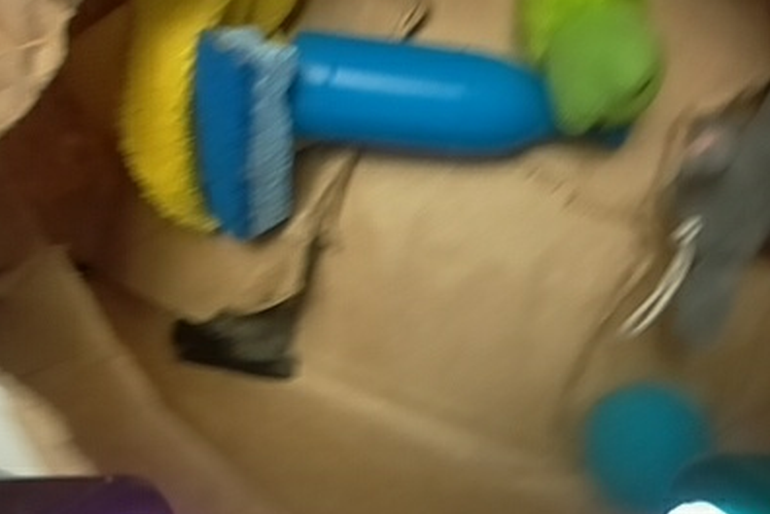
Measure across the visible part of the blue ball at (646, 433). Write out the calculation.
Real size ≈ 3.9 cm
Opposite edges: (598, 488), (682, 393)
Apparent size = sqrt((682 - 598)^2 + (488 - 393)^2) = 127 px
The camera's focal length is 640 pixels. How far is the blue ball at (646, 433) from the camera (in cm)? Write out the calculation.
Depth = focal length * real size / apparent size = 640 * 3.9 / 127 = 19.7 cm
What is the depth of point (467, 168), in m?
0.23
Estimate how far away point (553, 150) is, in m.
0.22
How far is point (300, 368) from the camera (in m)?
0.24
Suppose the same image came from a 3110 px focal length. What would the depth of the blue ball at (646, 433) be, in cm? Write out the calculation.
Depth = focal length * real size / apparent size = 3110 * 3.9 / 127 = 95.5 cm
